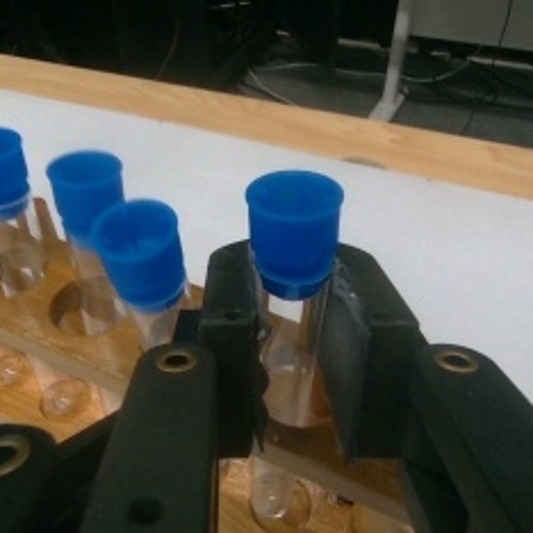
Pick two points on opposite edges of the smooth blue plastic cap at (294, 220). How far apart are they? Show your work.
Real span ≈ 2.0 cm
Opposite edges: (294, 169), (294, 299)
Span in pixels = 299 - 169 = 130 px
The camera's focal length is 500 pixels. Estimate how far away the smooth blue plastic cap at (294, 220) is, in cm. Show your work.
Distance = focal length * real span / span in pixels = 500 * 2.0 / 130 = 7.7 cm
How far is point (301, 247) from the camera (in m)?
0.07
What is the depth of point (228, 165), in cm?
33.2
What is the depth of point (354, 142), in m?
0.39
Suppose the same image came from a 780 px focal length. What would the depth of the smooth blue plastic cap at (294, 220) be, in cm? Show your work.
Distance = focal length * real span / span in pixels = 780 * 2.0 / 130 = 12.0 cm
